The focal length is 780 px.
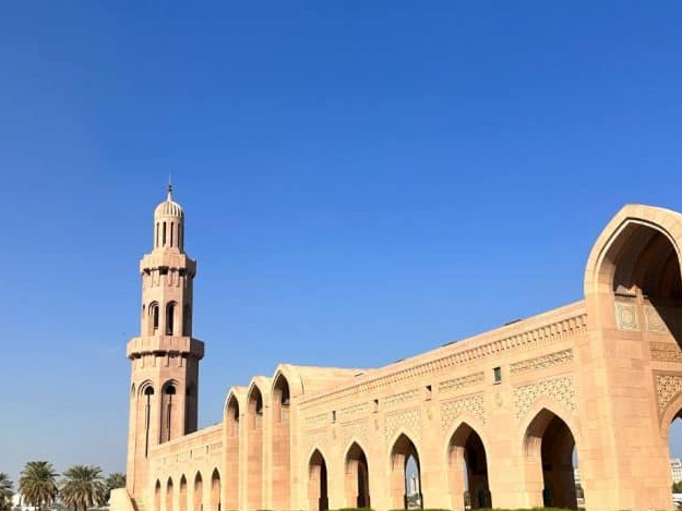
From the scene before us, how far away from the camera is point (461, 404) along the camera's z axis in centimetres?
1827

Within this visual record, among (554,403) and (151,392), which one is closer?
(554,403)

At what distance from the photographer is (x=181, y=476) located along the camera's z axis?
38.6m

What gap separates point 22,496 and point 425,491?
45632mm

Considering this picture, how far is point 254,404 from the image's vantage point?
2944cm

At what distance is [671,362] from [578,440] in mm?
2392

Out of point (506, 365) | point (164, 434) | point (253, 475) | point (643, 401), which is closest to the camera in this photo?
point (643, 401)

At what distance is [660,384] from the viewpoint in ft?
48.4

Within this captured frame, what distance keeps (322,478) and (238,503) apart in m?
5.02

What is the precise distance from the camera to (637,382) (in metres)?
14.4

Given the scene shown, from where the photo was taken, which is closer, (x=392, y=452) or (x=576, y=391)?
(x=576, y=391)

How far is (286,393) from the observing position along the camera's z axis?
91.4 feet

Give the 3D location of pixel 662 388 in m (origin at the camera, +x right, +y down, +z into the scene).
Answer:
(6.11, 2.54, 14.73)

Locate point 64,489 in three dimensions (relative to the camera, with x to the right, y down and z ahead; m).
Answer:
(-20.29, 17.25, 56.21)

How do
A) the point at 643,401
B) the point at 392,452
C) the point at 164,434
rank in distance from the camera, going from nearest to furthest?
1. the point at 643,401
2. the point at 392,452
3. the point at 164,434

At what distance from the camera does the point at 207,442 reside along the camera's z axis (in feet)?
113

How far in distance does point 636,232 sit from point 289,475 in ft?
53.8

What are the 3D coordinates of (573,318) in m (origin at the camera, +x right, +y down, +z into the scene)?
(4.56, 1.25, 15.31)

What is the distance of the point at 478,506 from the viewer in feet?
81.1

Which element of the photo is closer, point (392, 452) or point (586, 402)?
point (586, 402)

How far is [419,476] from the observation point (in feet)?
64.9

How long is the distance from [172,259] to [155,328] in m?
4.21

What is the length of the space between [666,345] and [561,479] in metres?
6.87
